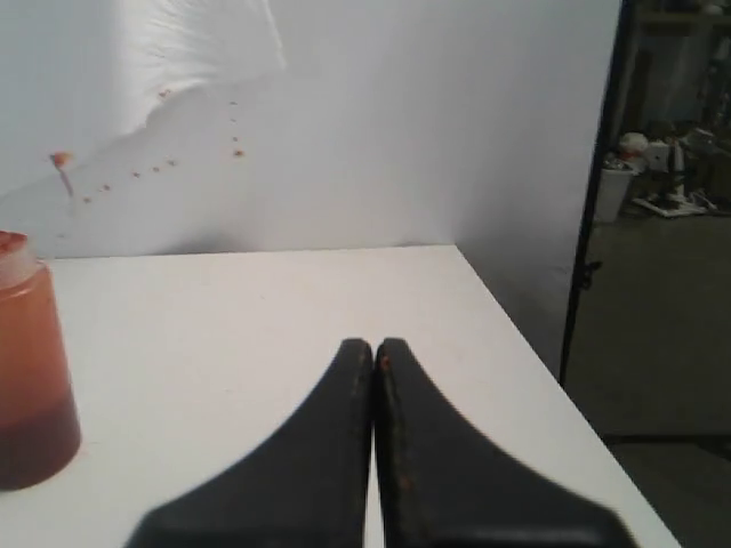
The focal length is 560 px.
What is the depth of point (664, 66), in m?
3.472
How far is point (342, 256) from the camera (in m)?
0.766
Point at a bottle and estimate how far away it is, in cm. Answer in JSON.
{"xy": [30, 389], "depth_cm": 36.8}
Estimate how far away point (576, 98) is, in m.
0.729
